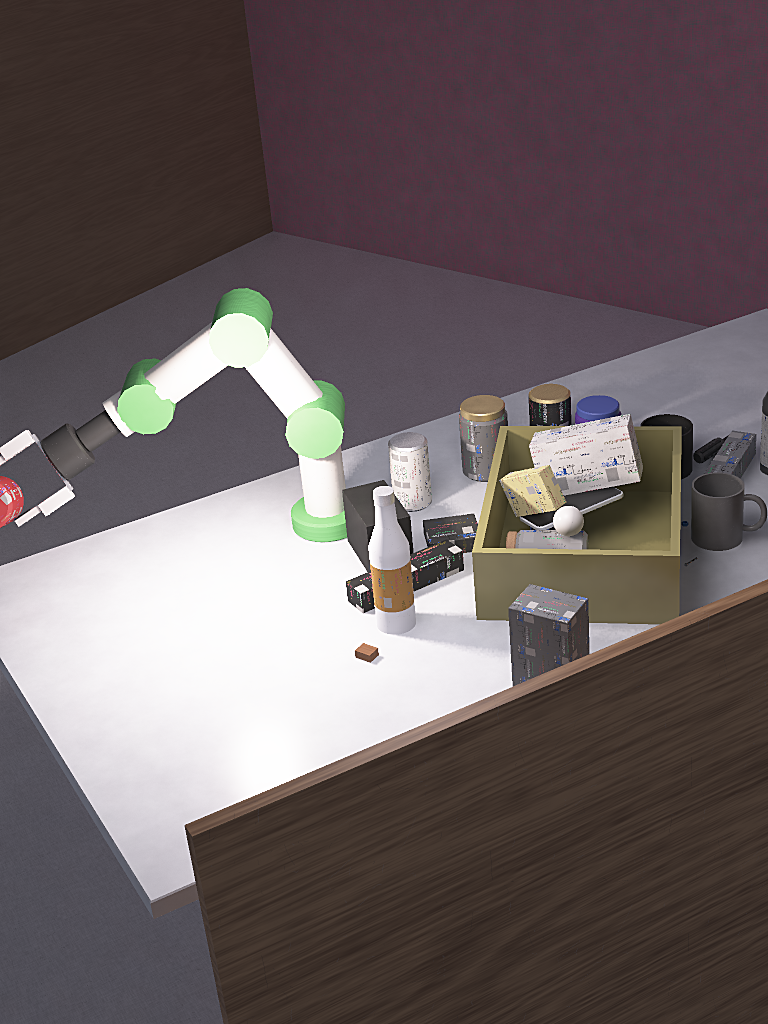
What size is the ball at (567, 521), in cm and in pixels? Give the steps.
True span ~ 4.5 cm
Endpoints: (553, 521), (583, 521)
Span in the image = 583 - 553 = 30 px
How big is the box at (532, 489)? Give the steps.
True span ~ 7.3 cm
Endpoints: (523, 470), (542, 512)
Span in the image = sqrt((542 - 523)**2 + (512 - 470)**2) = 46 px
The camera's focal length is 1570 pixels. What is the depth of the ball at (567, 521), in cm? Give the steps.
Distance from the camera = focal length * true span / span in the image = 1570 * 4.5 / 30 = 235.5 cm
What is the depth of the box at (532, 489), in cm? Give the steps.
Distance from the camera = focal length * true span / span in the image = 1570 * 7.3 / 46 = 249.2 cm
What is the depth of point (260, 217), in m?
6.544
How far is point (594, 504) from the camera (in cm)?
247.1
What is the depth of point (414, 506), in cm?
264.3
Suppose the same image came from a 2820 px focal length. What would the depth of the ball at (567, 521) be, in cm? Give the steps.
Distance from the camera = focal length * true span / span in the image = 2820 * 4.5 / 30 = 423.0 cm
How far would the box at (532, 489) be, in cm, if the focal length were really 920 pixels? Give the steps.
Distance from the camera = focal length * true span / span in the image = 920 * 7.3 / 46 = 146.0 cm
